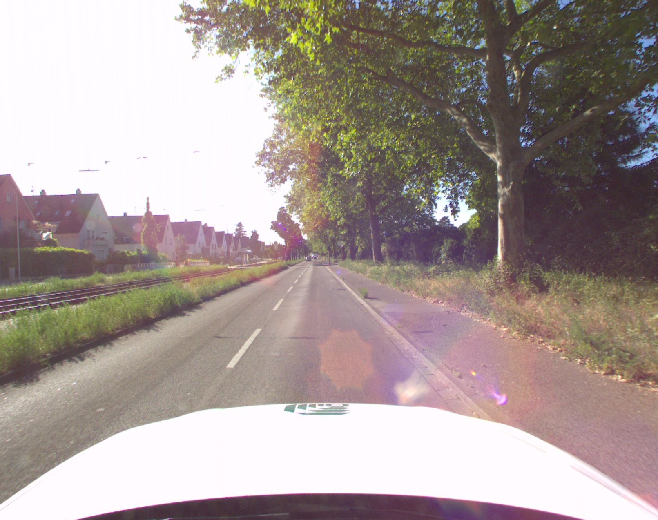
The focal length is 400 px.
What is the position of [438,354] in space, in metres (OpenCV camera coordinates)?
(1.61, 1.38, 6.01)

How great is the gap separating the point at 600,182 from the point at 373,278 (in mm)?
11433

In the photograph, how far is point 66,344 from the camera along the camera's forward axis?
6443 millimetres

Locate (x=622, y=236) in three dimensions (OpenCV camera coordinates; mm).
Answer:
(9461, -765, 13299)

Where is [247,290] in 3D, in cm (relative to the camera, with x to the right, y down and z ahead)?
(-406, 145, 1940)

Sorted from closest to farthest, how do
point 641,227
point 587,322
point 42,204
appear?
point 587,322 < point 641,227 < point 42,204

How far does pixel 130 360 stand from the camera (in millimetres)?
6108

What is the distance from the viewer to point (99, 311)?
7.86 meters

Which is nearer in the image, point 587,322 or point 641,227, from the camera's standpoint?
point 587,322

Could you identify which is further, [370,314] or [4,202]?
[4,202]

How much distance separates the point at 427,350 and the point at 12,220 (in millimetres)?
47062

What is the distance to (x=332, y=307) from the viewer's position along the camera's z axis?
40.2 feet

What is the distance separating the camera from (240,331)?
8455 mm

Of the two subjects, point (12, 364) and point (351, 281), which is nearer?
point (12, 364)

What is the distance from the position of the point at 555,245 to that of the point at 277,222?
198 ft

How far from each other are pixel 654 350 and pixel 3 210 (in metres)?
49.1

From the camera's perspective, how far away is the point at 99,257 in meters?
52.8

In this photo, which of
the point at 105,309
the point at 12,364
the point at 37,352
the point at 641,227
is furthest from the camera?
the point at 641,227

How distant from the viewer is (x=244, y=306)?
12781 millimetres

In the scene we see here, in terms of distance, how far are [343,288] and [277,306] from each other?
755 centimetres

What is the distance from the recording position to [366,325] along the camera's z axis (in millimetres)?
9074

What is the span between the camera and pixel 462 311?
950cm

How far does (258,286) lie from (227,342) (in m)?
13.8
